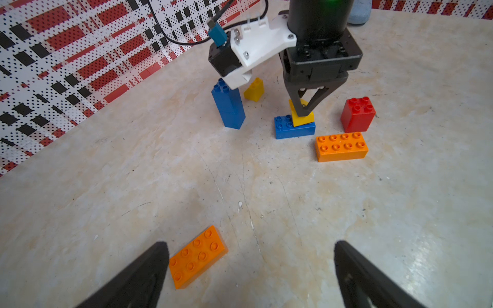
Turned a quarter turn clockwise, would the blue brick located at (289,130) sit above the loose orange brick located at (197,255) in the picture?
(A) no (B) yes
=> (A)
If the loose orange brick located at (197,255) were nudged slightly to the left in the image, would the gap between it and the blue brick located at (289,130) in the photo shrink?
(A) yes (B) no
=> (B)
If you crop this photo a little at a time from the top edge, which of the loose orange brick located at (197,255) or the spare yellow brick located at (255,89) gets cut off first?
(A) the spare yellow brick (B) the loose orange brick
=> (A)
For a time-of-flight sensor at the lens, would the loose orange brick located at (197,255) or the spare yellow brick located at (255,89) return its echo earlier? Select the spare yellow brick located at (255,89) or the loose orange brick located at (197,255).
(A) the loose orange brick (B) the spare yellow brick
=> (A)
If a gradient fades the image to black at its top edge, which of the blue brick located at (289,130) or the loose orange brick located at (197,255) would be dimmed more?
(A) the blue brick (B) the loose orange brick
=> (A)
